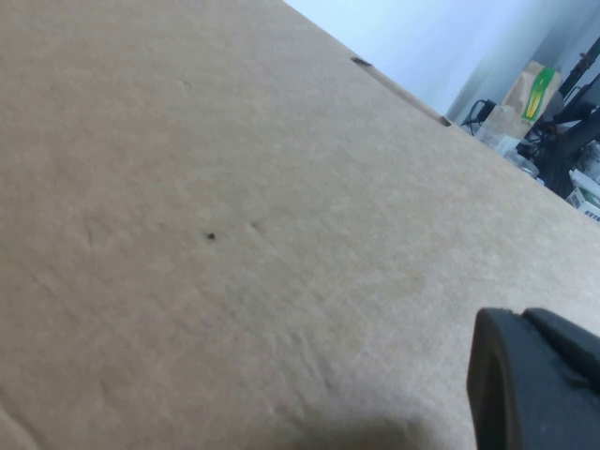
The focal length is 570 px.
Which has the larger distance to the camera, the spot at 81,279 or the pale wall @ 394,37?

The pale wall @ 394,37.

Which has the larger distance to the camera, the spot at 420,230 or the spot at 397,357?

The spot at 420,230.

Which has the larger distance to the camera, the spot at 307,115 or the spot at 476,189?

The spot at 476,189.

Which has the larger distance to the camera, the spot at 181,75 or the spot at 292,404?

The spot at 181,75.

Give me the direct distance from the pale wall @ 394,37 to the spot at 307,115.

About 62.0 centimeters.

